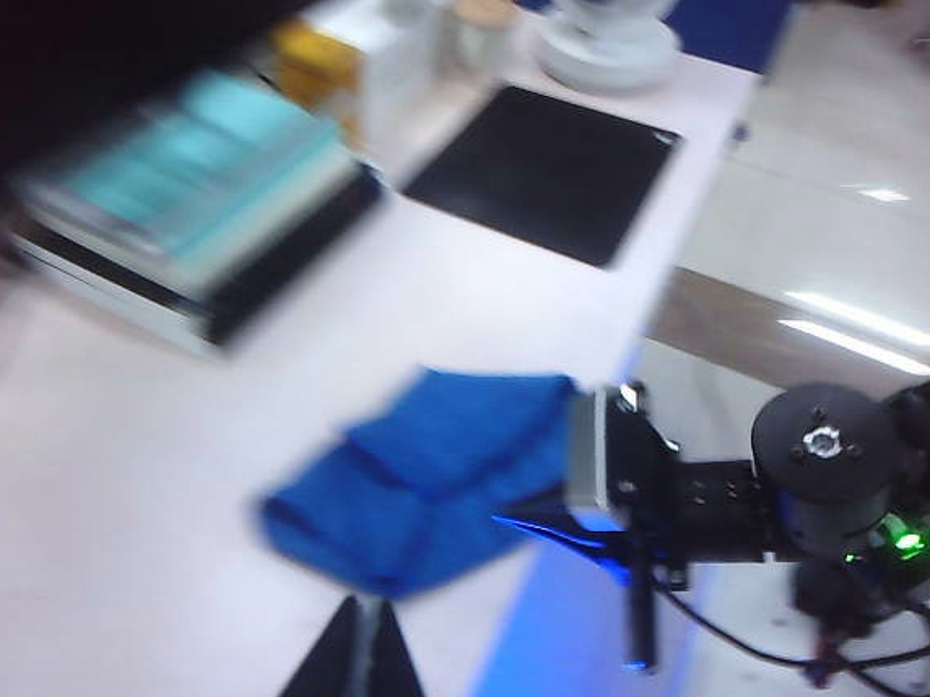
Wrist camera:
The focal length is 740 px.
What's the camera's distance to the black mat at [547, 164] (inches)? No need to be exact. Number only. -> 36
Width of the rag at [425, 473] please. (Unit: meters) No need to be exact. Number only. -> 0.14
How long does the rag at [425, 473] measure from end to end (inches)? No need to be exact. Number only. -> 10
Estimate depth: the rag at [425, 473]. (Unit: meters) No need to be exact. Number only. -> 0.56
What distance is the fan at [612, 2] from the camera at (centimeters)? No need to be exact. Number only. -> 100
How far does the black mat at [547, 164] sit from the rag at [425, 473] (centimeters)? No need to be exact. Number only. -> 49
